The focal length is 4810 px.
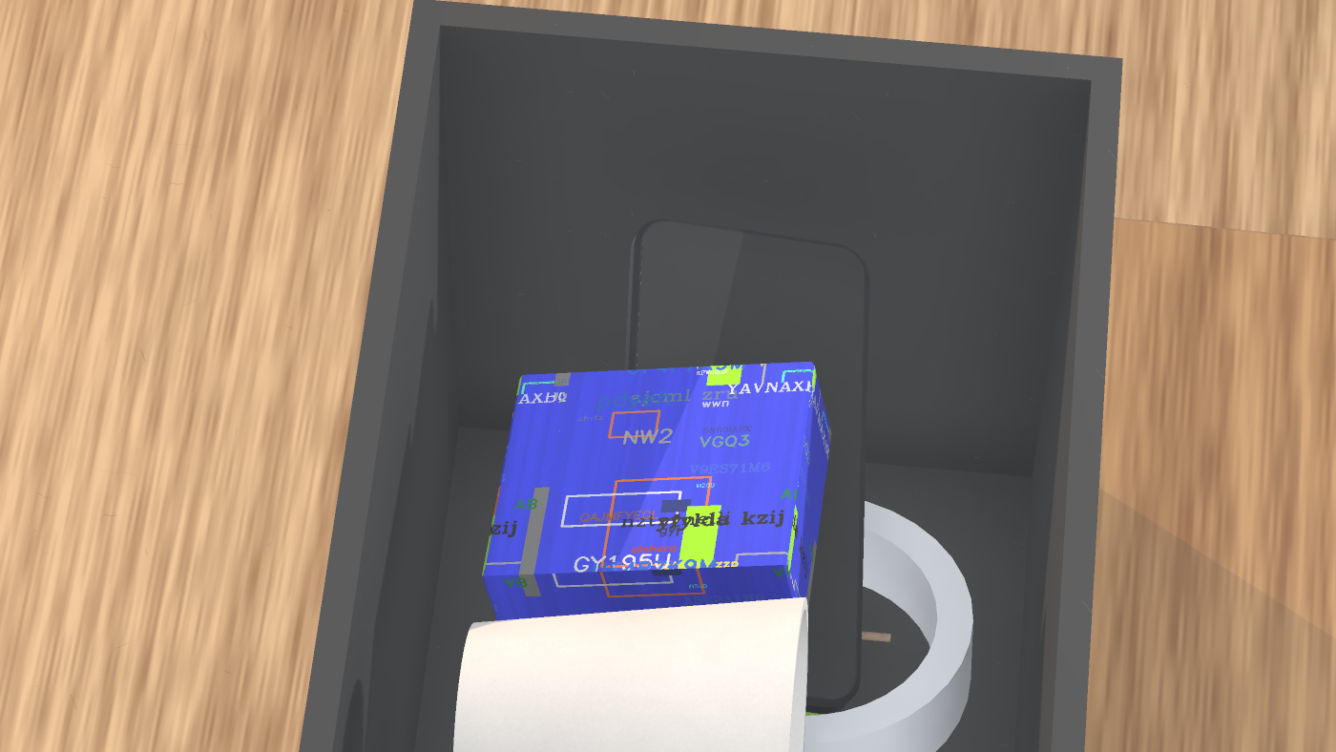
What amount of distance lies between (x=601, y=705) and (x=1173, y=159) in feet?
4.65

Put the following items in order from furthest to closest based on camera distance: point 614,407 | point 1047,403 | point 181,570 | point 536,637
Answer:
1. point 181,570
2. point 1047,403
3. point 614,407
4. point 536,637

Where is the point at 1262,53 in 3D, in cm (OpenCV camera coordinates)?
(32.7, -17.8, 265.3)

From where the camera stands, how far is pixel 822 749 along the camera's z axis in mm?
1315

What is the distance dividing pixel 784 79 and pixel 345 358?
1203 millimetres

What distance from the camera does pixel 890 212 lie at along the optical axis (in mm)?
1409

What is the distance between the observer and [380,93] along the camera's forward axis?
8.634 feet

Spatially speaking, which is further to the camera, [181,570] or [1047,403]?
[181,570]

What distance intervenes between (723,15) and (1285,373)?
1.14 metres

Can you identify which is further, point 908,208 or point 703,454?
point 908,208

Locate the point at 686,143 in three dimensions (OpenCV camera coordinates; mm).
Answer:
(5, -67, 1389)

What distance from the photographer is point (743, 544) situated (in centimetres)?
129.5

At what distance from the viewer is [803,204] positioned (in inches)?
55.52

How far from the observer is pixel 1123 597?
1.51 meters

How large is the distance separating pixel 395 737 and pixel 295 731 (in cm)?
102.5

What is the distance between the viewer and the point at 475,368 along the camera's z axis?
1.50 meters

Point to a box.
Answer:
[658, 490]

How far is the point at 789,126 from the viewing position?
1377 mm
